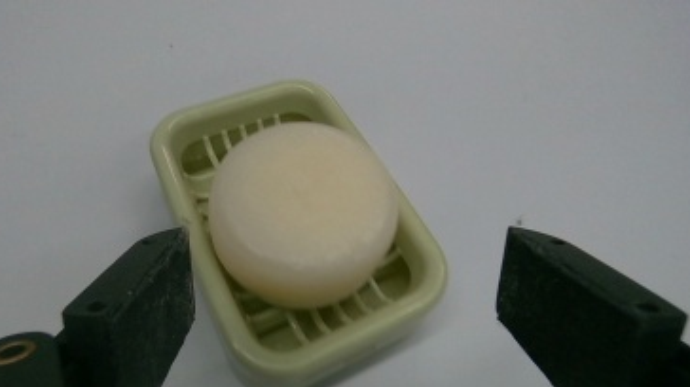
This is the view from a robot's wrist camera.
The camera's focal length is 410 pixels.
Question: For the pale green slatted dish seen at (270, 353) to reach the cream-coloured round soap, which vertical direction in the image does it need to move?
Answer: up

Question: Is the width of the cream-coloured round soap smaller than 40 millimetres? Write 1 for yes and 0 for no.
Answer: 0

